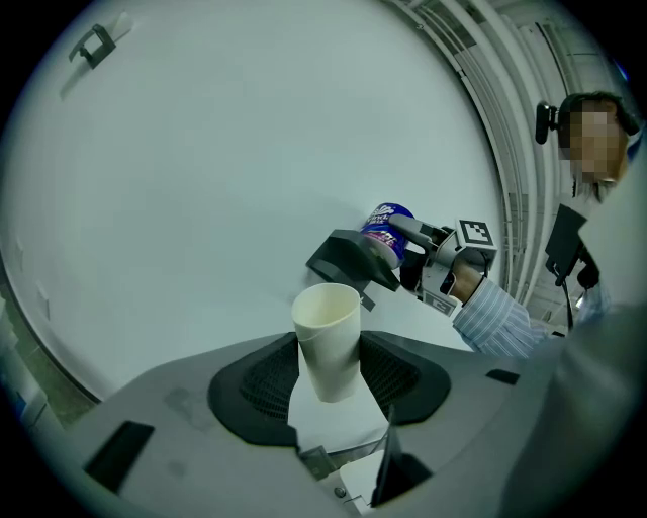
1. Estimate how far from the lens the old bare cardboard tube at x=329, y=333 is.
0.08 m
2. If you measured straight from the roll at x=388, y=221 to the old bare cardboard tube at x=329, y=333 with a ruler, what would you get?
0.23 m
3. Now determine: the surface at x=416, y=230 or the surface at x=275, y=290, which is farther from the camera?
the surface at x=275, y=290
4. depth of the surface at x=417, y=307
0.51 m
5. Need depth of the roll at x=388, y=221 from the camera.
0.25 m
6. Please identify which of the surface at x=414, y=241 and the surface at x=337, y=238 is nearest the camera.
the surface at x=414, y=241
